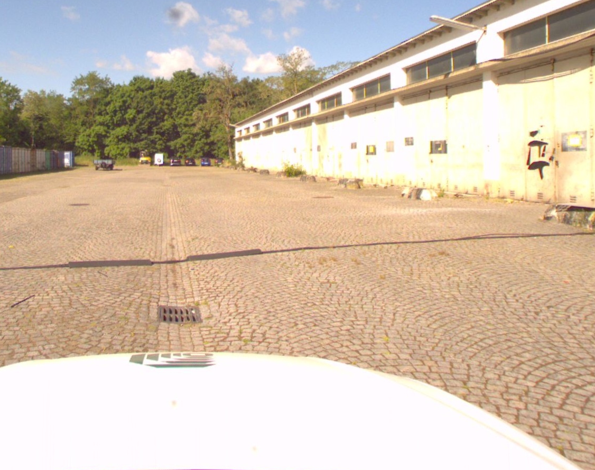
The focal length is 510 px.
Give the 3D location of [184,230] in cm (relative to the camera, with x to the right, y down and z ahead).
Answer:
(-241, -7, 1070)

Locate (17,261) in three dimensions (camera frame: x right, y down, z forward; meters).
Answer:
(-4.03, 0.45, 6.81)

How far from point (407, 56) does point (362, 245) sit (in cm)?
1458

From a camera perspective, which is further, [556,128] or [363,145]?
[363,145]

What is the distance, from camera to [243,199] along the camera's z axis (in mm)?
17873

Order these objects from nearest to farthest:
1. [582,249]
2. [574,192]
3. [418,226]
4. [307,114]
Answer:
[582,249]
[418,226]
[574,192]
[307,114]

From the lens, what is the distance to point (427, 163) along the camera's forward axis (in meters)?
20.8

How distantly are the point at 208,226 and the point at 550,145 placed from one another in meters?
9.19

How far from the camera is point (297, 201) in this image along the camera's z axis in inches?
647

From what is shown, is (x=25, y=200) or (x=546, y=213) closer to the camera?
(x=546, y=213)

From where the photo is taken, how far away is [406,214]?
42.4ft

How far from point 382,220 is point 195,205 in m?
6.44

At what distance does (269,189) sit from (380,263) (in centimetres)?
1538

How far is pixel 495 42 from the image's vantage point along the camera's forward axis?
53.1 feet

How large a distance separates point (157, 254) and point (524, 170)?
1150 centimetres

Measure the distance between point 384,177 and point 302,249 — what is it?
16667 millimetres

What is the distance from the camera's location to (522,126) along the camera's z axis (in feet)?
51.7

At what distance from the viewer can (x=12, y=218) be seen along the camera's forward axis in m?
11.6

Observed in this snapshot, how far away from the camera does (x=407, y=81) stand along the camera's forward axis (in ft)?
72.0

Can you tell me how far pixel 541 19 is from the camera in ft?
48.3

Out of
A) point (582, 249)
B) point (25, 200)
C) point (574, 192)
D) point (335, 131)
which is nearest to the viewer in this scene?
point (582, 249)

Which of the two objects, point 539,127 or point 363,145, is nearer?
point 539,127

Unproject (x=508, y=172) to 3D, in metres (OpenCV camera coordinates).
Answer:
(5.69, -1.87, 16.52)
